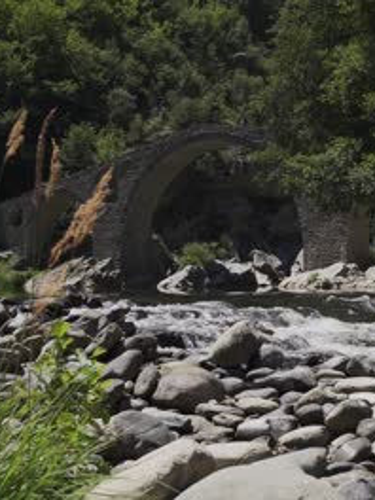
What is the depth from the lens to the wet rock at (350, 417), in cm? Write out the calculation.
Edge pixels: (331, 432), (364, 400)
Physical span across the line of sight ≈ 27.2 cm
Apparent span = sqrt((364 - 331)^2 + (432 - 400)^2) = 46 px
Focal length ≈ 730 px
Distance = focal length * physical span / apparent span = 730 * 27.2 / 46 = 431.7 cm
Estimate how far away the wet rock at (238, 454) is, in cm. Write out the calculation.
Edge pixels: (211, 456), (270, 448)
Physical span across the line of sight ≈ 29.2 cm
Apparent span = sqrt((270 - 211)^2 + (456 - 448)^2) = 60 px
Distance = focal length * physical span / apparent span = 730 * 29.2 / 60 = 355.3 cm
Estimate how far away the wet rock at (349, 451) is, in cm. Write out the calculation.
Edge pixels: (330, 449), (371, 449)
Physical span across the line of sight ≈ 21.7 cm
Apparent span = 371 - 330 = 41 px
Distance = focal length * physical span / apparent span = 730 * 21.7 / 41 = 386.4 cm
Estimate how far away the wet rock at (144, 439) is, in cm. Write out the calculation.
Edge pixels: (101, 454), (166, 423)
Physical span across the line of sight ≈ 36.4 cm
Apparent span = sqrt((166 - 101)^2 + (454 - 423)^2) = 72 px
Distance = focal length * physical span / apparent span = 730 * 36.4 / 72 = 369.1 cm
